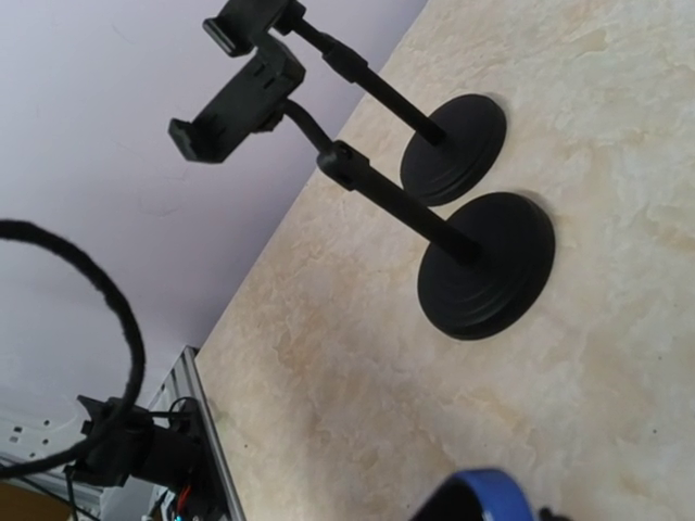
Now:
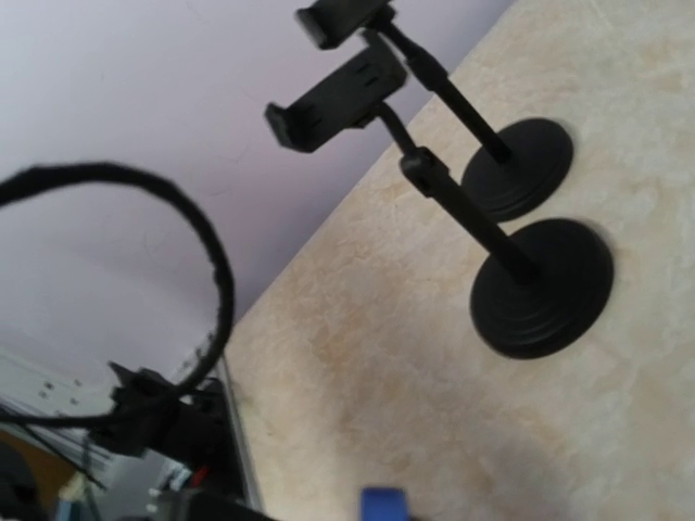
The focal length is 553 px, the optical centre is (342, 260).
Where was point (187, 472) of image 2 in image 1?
[171, 495]
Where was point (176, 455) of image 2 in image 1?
[158, 479]
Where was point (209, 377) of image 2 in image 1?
[182, 397]
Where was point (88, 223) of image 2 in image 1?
[45, 259]
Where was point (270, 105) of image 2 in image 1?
[173, 121]
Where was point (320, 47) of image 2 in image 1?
[230, 54]
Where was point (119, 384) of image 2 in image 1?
[89, 417]
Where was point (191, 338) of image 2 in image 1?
[166, 359]
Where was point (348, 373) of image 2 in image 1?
[312, 376]
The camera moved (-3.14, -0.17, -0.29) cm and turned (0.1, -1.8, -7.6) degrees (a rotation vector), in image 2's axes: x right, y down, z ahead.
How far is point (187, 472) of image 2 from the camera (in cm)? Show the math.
In image 1: (171, 495)
Lens distortion: too large to triangulate
Estimated depth ≈ 61.5 cm
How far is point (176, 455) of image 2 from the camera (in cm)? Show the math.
In image 1: (158, 479)
Lens distortion: too large to triangulate
Estimated depth ≈ 56.0 cm
